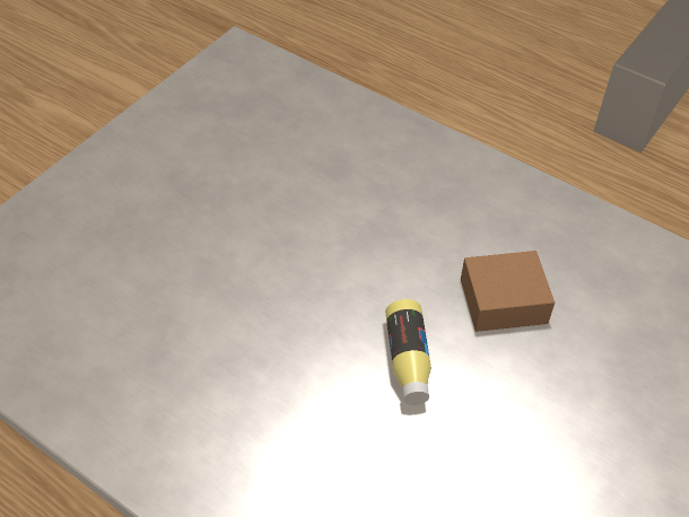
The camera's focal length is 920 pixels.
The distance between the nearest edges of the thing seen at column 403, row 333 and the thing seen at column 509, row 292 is 6.4 cm.
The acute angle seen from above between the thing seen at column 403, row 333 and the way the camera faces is 6 deg.
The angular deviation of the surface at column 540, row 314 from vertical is 0 deg.
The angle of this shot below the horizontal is 51 deg.
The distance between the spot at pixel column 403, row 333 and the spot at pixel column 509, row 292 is 14.5 cm.
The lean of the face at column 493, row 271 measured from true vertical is 90 deg.
